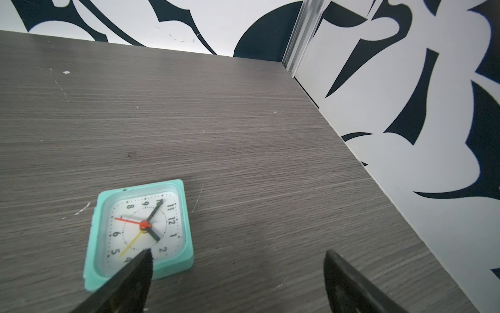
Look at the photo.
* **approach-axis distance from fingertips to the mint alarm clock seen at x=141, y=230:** 2.5 cm.
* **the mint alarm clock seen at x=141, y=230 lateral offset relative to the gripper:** 7.1 cm left.
